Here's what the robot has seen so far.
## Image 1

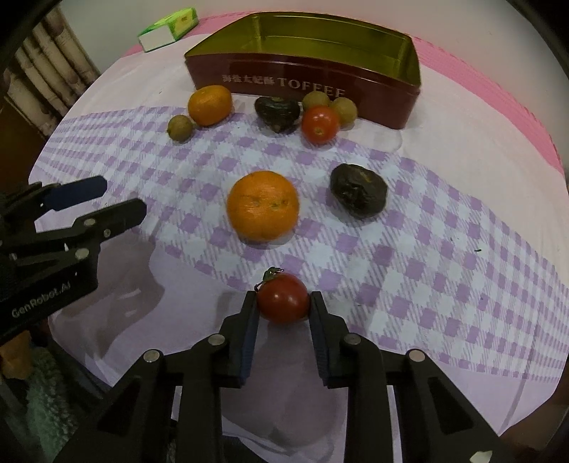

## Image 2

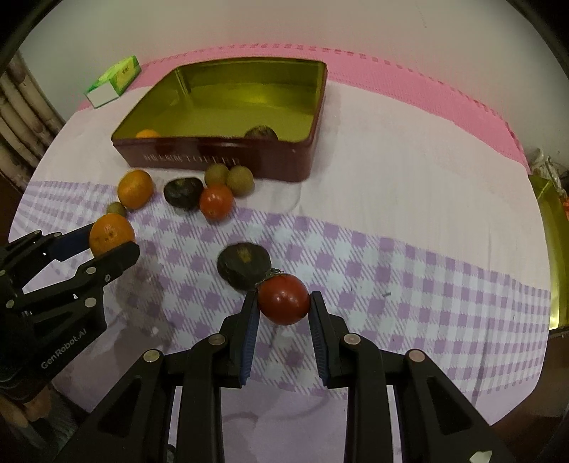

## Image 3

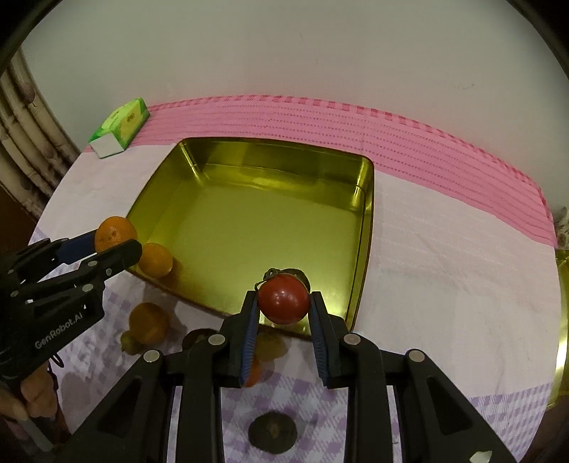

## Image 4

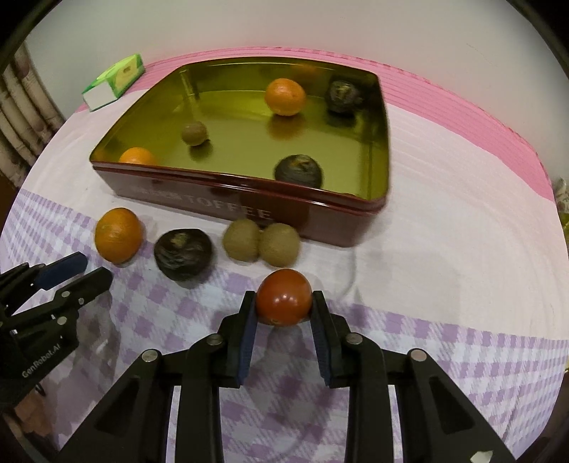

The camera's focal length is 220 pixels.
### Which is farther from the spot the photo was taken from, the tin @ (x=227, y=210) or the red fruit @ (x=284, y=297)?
The tin, it's more distant.

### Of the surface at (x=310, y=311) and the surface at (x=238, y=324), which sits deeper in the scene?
I'd go with the surface at (x=310, y=311).

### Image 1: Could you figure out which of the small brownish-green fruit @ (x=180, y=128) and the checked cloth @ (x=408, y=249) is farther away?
That's the small brownish-green fruit.

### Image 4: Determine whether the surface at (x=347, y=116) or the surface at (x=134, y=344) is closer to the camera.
Closer: the surface at (x=134, y=344)

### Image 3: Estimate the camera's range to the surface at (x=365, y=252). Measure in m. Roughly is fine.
0.16 m.

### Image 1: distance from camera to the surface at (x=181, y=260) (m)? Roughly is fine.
The camera is 0.14 m from the surface at (x=181, y=260).

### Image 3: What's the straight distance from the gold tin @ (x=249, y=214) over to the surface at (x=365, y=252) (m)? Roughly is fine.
~0.13 m

